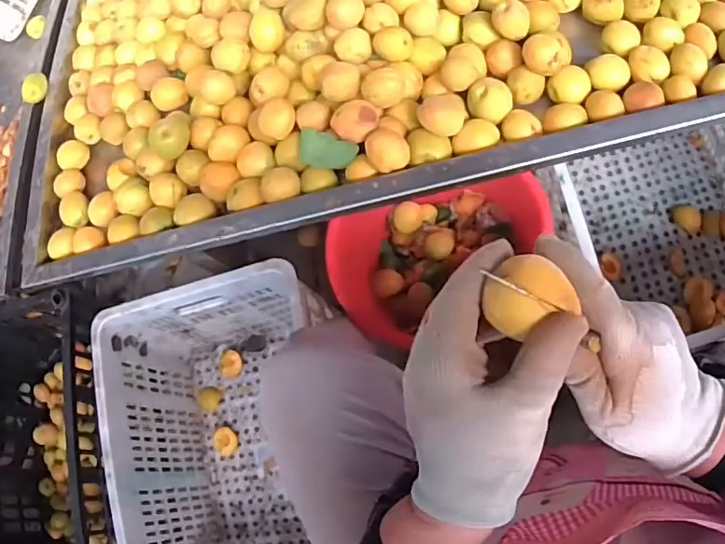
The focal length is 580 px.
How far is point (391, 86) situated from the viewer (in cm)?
56.3

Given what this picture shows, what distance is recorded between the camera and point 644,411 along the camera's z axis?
10.72 inches

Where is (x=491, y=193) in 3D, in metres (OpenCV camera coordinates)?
(0.202, -0.121, 0.877)

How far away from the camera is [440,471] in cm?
26.1

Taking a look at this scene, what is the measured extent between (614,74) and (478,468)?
1.542 feet

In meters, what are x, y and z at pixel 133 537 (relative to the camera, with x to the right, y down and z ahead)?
(-0.327, 0.391, 0.719)

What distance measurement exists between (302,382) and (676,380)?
300 millimetres

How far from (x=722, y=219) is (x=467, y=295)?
78.6 centimetres

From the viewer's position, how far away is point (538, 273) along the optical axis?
26.0 cm

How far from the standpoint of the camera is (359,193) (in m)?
0.556

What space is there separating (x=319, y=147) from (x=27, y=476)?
3.205 feet

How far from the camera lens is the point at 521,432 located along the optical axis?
25.0 cm

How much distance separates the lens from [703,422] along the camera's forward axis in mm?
282

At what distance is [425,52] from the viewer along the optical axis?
23.61 inches

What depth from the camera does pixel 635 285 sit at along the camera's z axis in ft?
2.885

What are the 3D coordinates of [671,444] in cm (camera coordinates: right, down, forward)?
(17.2, 10.2, 28.1)
